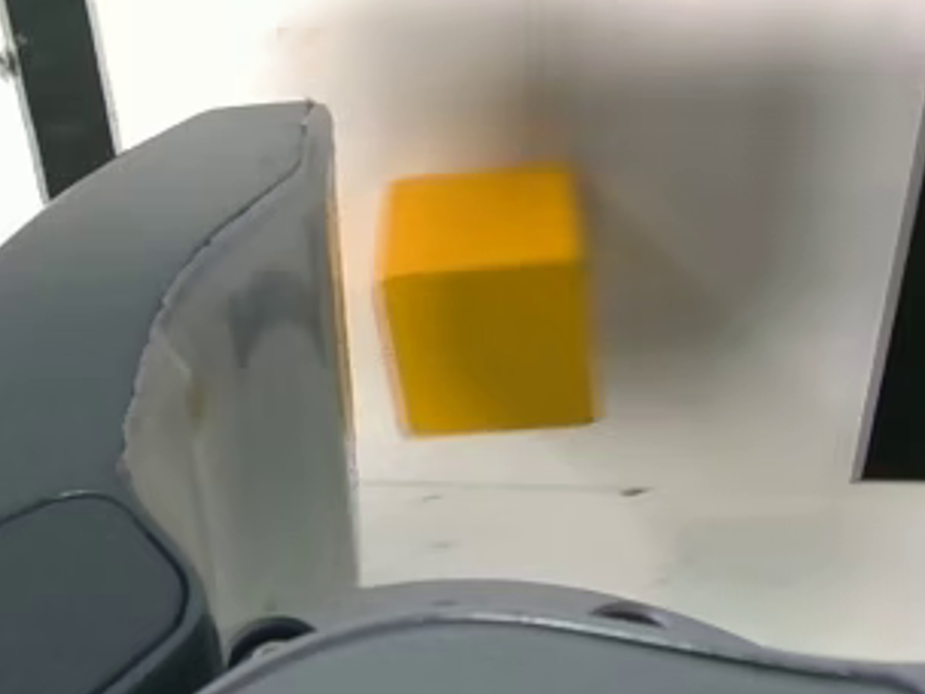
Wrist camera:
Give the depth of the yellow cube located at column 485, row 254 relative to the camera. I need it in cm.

22.8 centimeters.

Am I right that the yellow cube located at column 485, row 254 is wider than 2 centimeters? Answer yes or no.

Yes.

